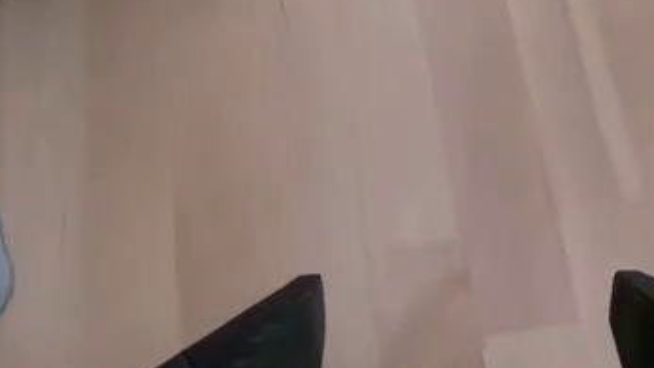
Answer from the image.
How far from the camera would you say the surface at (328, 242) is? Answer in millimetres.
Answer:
Looks like 306 mm.
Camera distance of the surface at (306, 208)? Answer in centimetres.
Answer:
Maybe 31.4 cm.
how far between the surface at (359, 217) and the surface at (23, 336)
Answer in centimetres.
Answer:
About 17.5 cm.
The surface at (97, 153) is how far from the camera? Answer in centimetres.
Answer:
About 34.7 cm from the camera.
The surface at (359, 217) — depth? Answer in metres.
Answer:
That's 0.307 m.
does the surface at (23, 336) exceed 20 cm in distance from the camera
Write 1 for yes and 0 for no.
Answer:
1
